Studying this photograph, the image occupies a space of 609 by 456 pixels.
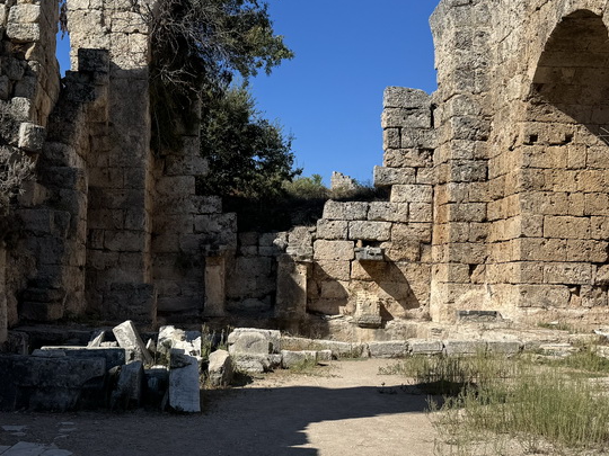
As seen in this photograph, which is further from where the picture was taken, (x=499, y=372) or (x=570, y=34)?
(x=570, y=34)

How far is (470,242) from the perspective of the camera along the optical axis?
1387 cm

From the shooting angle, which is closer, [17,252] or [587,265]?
[17,252]

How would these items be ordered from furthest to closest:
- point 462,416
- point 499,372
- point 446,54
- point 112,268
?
1. point 446,54
2. point 112,268
3. point 499,372
4. point 462,416

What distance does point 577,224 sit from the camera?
12766 millimetres

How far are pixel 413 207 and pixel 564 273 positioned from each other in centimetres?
292

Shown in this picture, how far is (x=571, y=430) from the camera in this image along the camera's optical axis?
569cm

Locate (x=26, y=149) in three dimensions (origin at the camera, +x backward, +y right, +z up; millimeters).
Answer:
(-9425, -3443, 981)

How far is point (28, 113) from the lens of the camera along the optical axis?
9698mm

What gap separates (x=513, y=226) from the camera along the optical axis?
12.8 meters

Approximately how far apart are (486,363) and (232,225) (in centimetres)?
611

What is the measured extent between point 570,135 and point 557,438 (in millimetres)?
8138

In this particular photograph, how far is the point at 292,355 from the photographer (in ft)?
32.7

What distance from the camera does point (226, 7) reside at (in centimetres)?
1699

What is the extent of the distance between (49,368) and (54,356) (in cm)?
20

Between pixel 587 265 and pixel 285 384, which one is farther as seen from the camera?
pixel 587 265

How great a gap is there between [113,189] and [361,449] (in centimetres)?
778

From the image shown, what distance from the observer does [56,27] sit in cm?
1159

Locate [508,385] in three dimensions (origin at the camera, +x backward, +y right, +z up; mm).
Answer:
(-7546, 1933, -1517)

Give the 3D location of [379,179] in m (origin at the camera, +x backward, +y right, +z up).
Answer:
(-14.33, 1.33, 0.86)

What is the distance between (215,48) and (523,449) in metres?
10.4

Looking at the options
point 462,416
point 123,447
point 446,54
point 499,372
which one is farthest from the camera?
point 446,54

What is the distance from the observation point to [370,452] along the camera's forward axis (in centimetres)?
559
